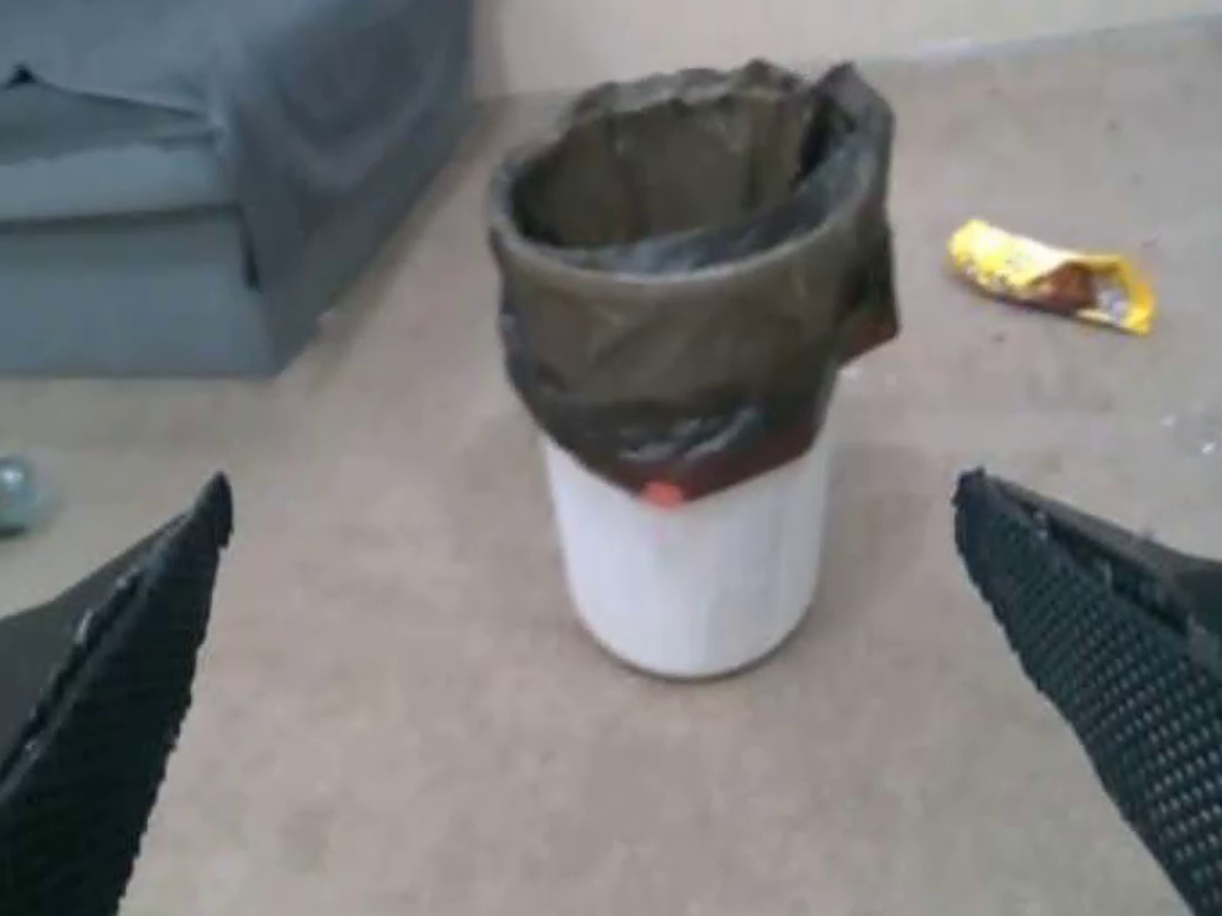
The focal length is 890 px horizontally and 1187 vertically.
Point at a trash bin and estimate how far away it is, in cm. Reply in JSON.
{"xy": [691, 240], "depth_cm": 50.6}
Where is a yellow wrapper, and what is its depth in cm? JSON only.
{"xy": [1093, 288], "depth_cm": 87.9}
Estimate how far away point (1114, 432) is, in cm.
74.6
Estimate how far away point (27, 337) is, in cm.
119.5
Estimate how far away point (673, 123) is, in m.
0.669
